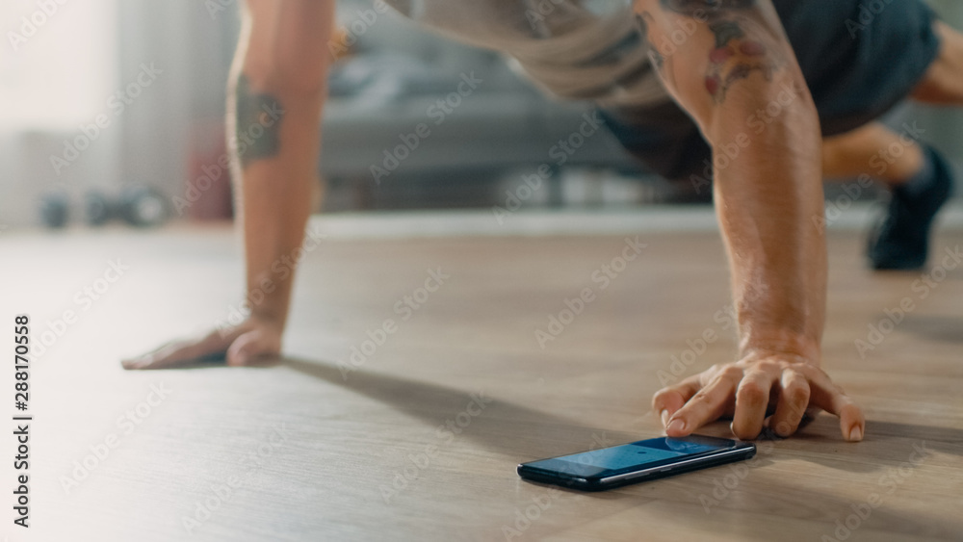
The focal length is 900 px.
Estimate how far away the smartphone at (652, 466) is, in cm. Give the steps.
Edge pixels: (537, 483), (751, 442)
True size parallel to the image plane: about 14.2 cm
Size in pixels = sqrt((751 - 537)^2 + (483 - 442)^2) = 218 px
Depth = focal length * true size / size in pixels = 900 * 14.2 / 218 = 58.6 cm
